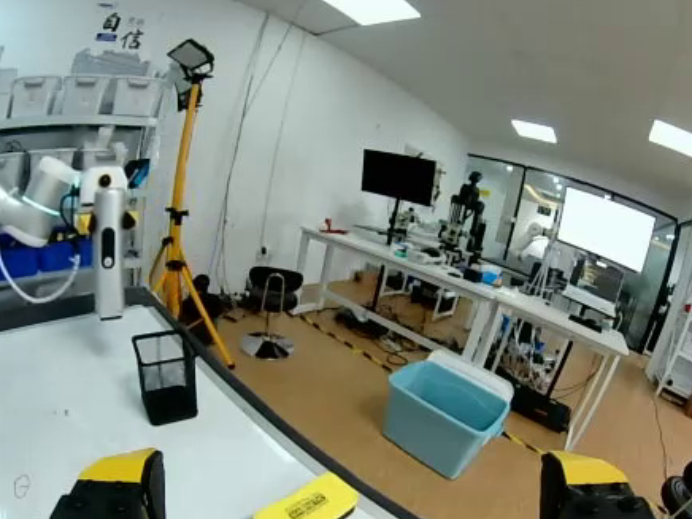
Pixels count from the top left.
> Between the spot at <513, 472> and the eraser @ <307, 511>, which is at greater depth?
the spot at <513, 472>
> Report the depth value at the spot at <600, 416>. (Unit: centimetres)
181.2 cm
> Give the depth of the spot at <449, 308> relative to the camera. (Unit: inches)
144.4 in
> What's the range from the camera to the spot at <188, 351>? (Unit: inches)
15.1 in
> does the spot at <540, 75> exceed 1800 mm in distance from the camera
yes
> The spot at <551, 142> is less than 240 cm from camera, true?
no
